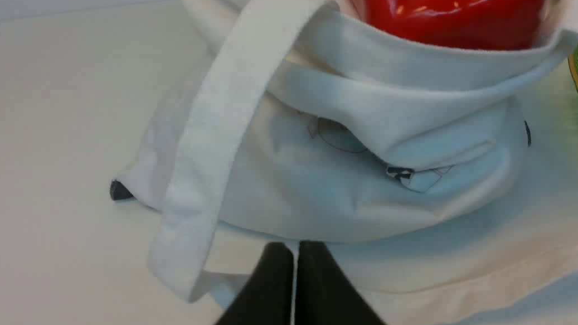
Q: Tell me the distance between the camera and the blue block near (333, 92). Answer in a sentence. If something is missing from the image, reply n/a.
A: n/a
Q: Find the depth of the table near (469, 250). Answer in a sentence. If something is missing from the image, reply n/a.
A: From the look of it, the table near (469, 250) is 11.5 inches from the camera.
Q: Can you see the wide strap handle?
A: yes
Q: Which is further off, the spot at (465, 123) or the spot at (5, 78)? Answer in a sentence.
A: Of the spot at (465, 123) and the spot at (5, 78), the more remote from the camera is the spot at (5, 78).
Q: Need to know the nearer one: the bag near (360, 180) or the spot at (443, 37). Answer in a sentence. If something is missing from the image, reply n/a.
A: Measured from the camera, the closer of the bag near (360, 180) and the spot at (443, 37) is the spot at (443, 37).
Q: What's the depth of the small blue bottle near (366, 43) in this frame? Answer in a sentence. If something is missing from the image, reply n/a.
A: n/a
